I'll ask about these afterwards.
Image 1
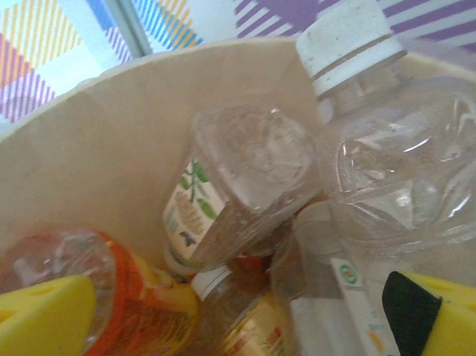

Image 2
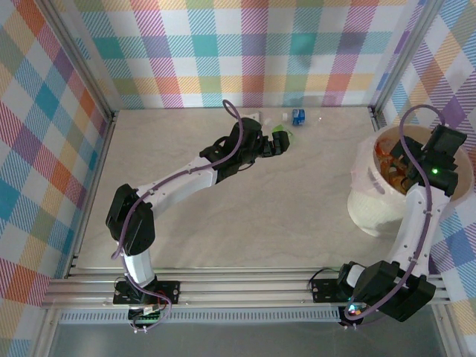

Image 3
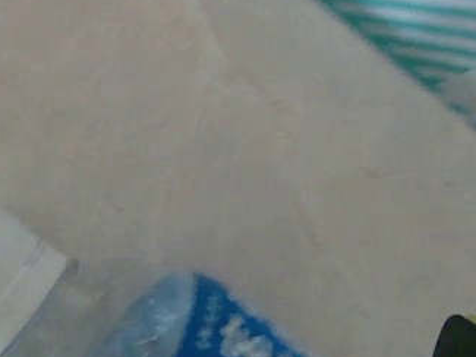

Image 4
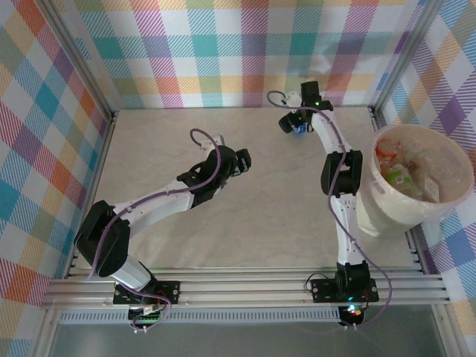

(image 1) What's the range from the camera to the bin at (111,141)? 5.5 inches
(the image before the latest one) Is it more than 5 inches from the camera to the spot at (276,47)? yes
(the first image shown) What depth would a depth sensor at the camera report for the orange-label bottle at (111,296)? 4.7 inches
